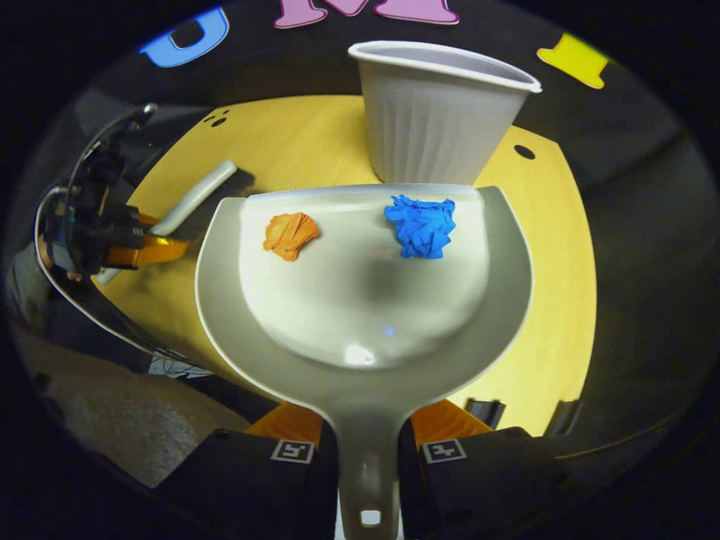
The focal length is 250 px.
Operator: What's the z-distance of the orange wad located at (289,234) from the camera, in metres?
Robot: I'd estimate 0.166 metres.
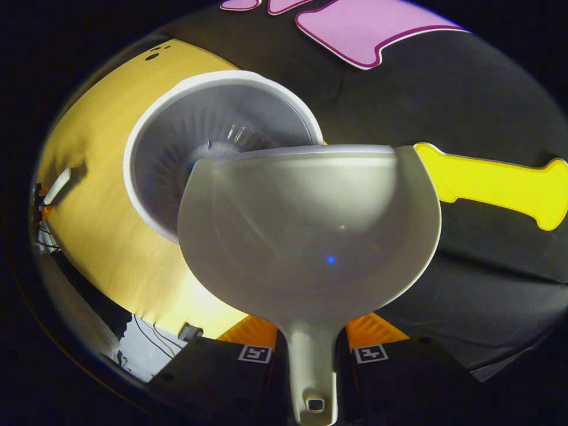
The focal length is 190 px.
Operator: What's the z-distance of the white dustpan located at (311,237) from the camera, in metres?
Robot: I'd estimate 0.165 metres.
